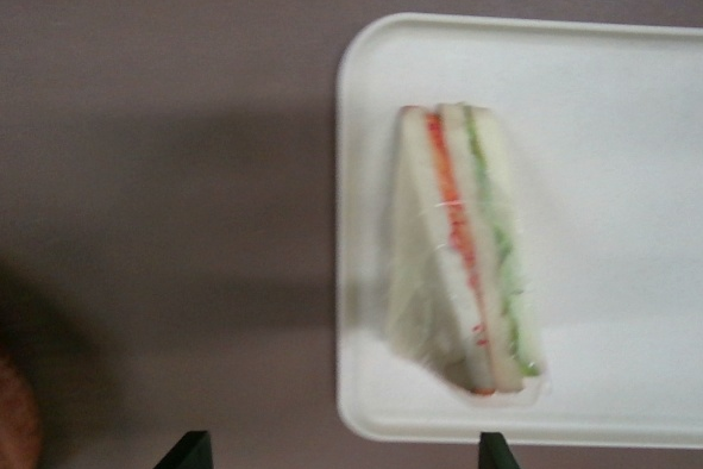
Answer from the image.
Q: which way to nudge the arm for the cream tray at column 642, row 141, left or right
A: right
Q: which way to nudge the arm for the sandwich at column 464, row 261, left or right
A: right
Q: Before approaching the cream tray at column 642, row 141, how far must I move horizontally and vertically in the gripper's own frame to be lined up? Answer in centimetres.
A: 15.8 right, 11.8 up
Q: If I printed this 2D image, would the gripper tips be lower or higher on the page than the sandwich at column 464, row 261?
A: lower
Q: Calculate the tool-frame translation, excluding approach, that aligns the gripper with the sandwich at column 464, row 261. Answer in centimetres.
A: 5.8 right, 5.2 up
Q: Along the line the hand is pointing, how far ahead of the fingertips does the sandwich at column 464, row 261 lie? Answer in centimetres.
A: 10.4
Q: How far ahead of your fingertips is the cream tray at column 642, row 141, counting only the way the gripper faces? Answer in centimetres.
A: 11.3
